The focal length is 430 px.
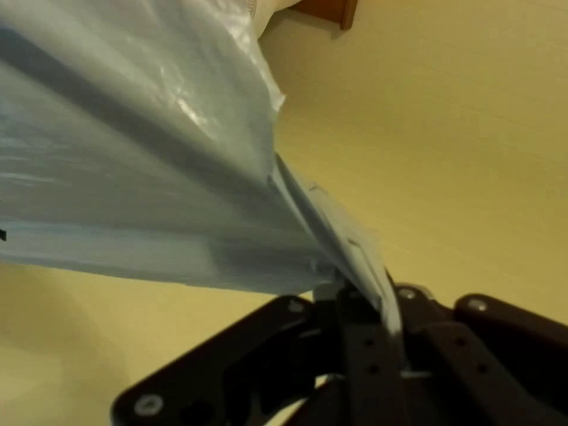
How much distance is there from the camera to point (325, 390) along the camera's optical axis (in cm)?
9.1

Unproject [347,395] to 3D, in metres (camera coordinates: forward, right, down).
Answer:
(0.081, 0.012, 0.034)

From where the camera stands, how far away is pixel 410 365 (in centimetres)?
10.7

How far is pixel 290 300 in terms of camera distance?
0.121 meters

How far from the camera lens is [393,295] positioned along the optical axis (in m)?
0.125

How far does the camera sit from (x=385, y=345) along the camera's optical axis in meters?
0.095

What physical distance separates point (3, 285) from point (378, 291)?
57.7 cm

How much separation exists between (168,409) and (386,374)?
0.043 meters

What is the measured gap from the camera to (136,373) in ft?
1.756

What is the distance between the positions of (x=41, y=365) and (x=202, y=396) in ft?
1.772

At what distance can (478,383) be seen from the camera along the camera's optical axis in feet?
0.272

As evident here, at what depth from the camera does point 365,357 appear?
9.1 centimetres

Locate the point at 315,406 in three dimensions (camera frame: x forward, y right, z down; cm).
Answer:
(8.7, 0.6, 3.9)

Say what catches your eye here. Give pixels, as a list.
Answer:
- bag (109, 153)
